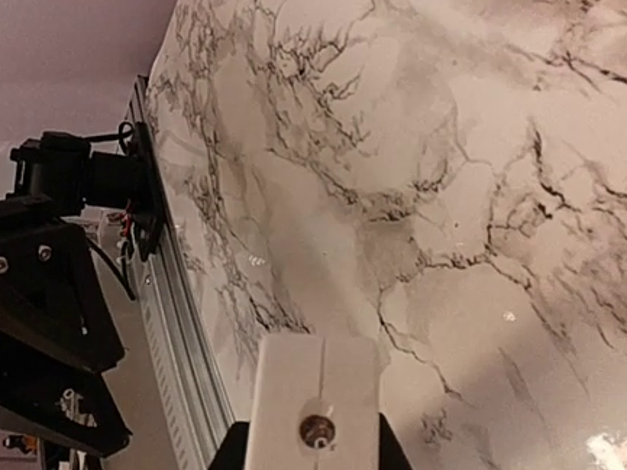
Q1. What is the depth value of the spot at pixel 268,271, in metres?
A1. Somewhere near 0.291 metres.

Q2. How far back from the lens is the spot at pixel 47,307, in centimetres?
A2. Somewhere near 18.0 centimetres.

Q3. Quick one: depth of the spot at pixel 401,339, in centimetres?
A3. The camera is 19.6 centimetres from the spot at pixel 401,339.

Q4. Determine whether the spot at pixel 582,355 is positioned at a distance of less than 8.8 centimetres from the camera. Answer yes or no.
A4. no

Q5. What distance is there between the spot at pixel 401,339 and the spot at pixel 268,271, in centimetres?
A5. Around 11.5 centimetres, point to point.

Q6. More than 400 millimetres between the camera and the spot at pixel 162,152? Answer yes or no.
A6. yes

